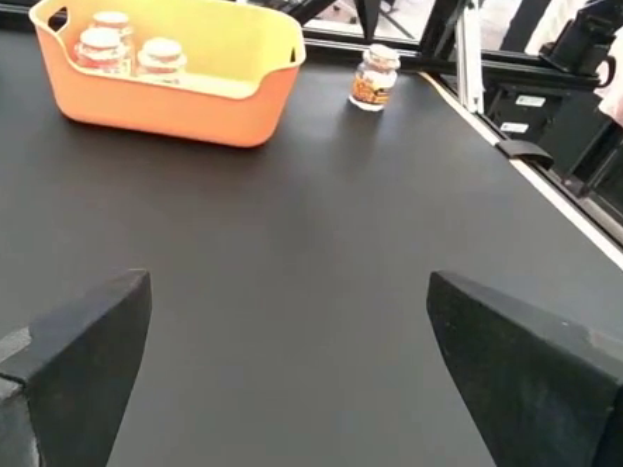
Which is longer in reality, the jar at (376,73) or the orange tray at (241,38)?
orange tray
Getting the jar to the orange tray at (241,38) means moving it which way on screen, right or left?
left
